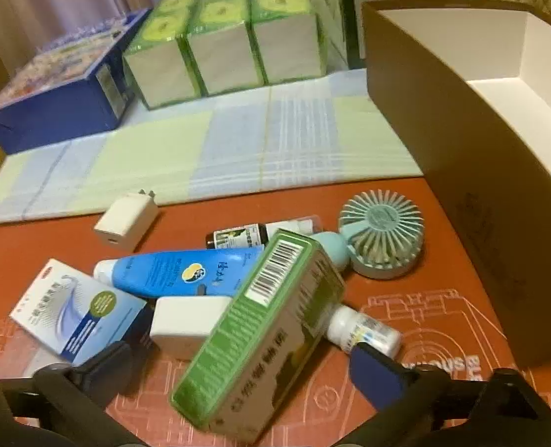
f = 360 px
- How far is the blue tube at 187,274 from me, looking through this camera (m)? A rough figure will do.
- ~0.26 m
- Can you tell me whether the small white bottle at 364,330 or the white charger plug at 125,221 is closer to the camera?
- The small white bottle
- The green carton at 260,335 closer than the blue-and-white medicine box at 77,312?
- Yes
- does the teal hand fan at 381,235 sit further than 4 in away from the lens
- Yes
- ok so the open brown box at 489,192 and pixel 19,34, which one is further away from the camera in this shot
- Pixel 19,34
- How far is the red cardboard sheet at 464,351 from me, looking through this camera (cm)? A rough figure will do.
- ~21 cm
